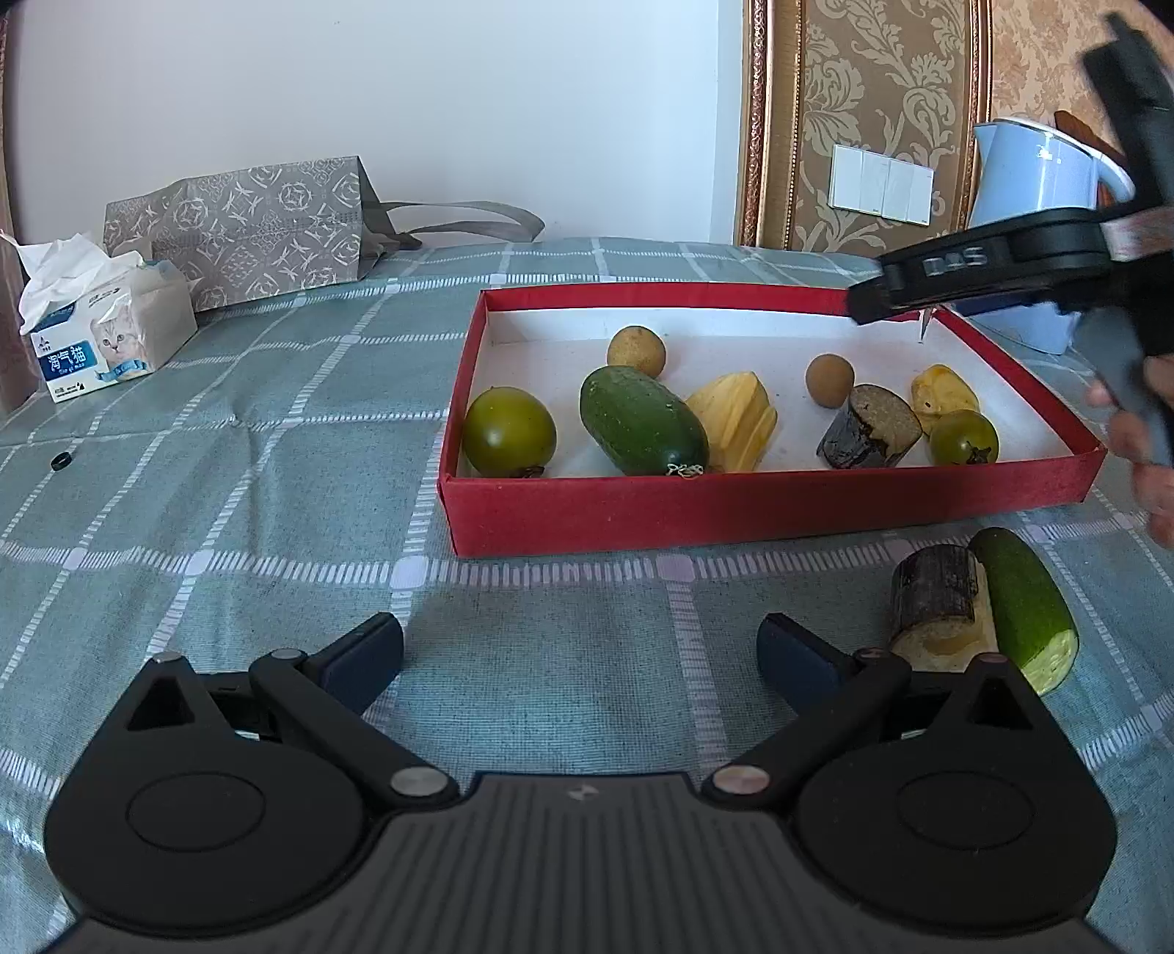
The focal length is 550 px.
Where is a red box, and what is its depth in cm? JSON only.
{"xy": [548, 514], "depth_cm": 16.5}
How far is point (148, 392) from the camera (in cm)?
29.7
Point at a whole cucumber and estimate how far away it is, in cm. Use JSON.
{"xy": [642, 425], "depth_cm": 17.7}
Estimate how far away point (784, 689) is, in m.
0.119
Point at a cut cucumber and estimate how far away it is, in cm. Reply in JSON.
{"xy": [1033, 621], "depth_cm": 12.0}
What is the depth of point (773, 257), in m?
0.549
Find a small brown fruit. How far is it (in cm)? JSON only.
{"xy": [633, 346], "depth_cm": 25.7}
